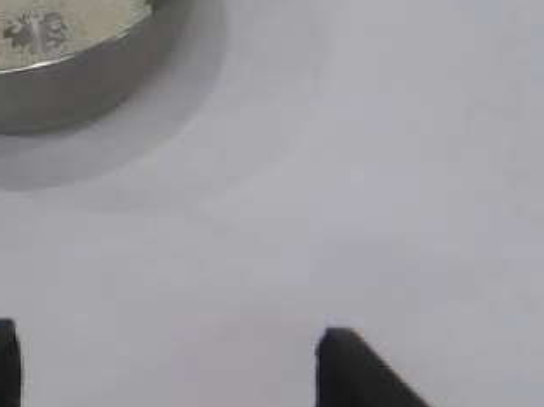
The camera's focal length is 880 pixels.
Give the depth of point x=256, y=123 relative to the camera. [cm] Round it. approx. 41 centimetres
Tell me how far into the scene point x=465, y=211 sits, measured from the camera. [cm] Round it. approx. 39 centimetres
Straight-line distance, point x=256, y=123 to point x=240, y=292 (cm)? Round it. approx. 9 centimetres
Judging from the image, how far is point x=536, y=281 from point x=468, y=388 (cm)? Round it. approx. 6 centimetres
